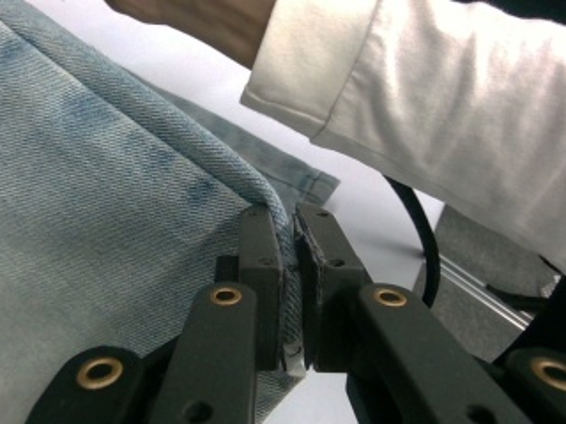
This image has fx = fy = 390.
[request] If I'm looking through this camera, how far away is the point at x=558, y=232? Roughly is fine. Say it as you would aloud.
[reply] Twenty-one centimetres.
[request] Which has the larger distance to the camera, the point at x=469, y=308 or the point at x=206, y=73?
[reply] The point at x=469, y=308.
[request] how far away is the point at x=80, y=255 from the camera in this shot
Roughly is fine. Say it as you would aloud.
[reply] Thirteen centimetres.
